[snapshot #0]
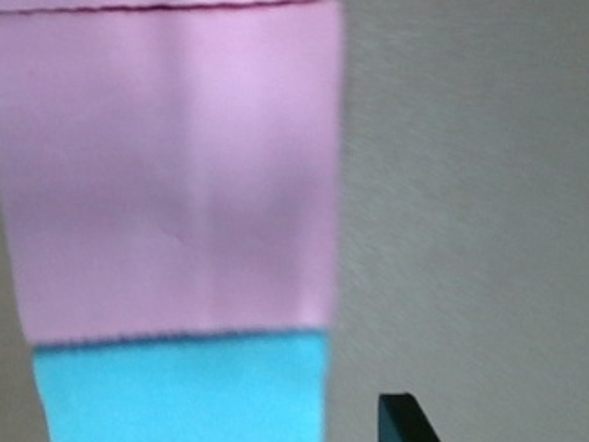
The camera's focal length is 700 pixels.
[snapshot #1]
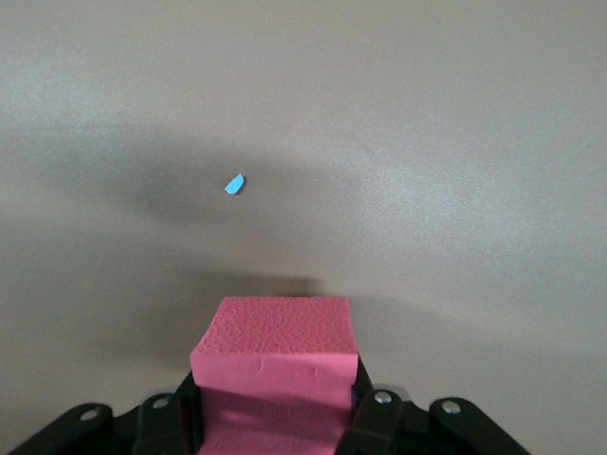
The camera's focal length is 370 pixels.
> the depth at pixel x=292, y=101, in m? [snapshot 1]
About 0.203 m from the camera.
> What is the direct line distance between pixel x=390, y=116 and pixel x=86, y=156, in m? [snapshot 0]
About 0.095 m, straight-line.
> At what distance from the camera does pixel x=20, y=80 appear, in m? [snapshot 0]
It's about 0.108 m away.
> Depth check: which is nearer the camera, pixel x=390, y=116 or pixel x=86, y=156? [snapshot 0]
Going with pixel x=86, y=156.
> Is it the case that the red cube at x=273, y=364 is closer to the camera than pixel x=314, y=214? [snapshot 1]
Yep.
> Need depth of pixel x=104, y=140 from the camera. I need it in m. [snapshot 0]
Looks like 0.114 m.
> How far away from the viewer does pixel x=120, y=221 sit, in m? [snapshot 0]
Around 0.121 m.
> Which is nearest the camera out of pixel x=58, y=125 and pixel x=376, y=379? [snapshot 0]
Pixel x=58, y=125 is the nearer one.
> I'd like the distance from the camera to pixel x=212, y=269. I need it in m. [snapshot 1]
Estimated at 0.214 m.
